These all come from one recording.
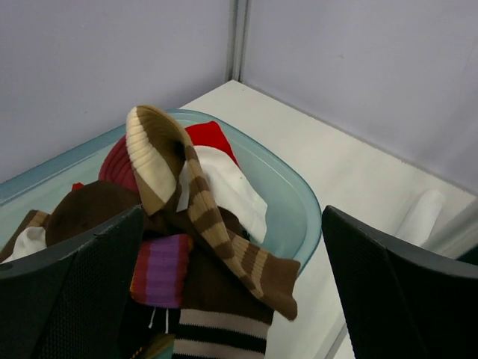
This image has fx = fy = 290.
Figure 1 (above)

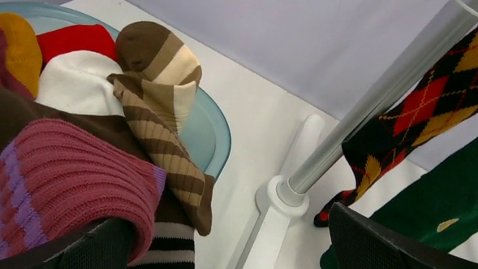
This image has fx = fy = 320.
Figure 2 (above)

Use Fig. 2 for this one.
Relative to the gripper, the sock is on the right.
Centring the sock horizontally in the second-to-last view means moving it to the right.
